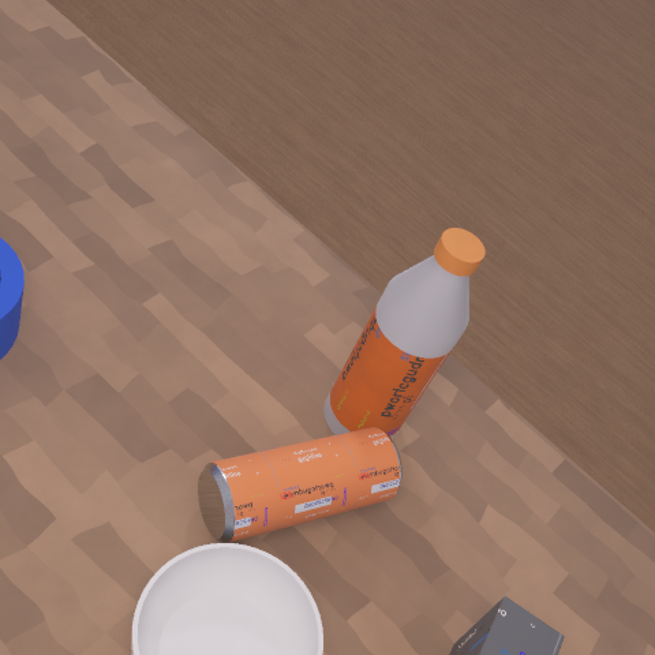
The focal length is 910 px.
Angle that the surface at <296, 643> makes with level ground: 49 degrees
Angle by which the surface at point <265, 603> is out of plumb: 52 degrees
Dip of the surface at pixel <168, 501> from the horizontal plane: 0 degrees
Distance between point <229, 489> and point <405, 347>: 6 inches
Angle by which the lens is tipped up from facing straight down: 44 degrees
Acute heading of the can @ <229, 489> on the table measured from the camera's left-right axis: 24 degrees
